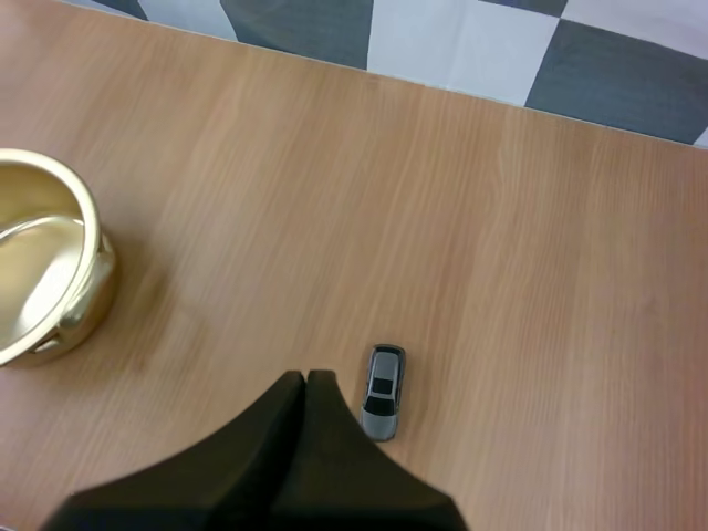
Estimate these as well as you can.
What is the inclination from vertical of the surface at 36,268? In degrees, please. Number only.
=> 89
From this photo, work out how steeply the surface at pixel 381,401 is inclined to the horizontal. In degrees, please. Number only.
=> 19
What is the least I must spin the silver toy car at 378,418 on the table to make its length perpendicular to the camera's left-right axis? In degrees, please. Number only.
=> 11
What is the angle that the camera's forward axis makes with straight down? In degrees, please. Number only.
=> 21
